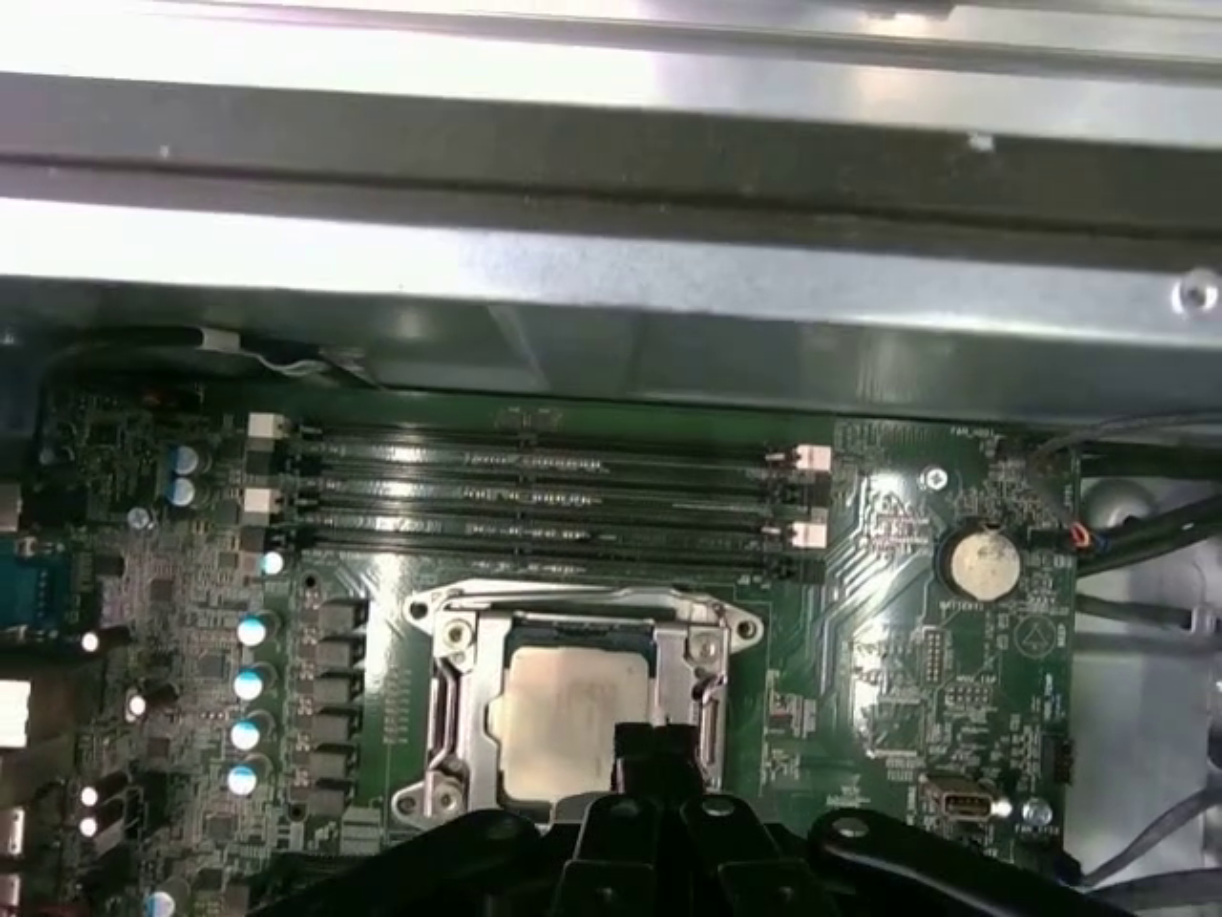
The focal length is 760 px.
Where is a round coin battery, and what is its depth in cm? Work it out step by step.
Pixel: (982, 560)
Opposite edges: (940, 564), (1022, 564)
Span in pixels = 1022 - 940 = 82 px
Real span ≈ 2.3 cm
Distance from the camera = focal length × real span / span in pixels = 760 × 2.3 / 82 = 21.3 cm
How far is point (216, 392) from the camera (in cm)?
21.8
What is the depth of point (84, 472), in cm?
21.7
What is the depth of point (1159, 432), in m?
0.222
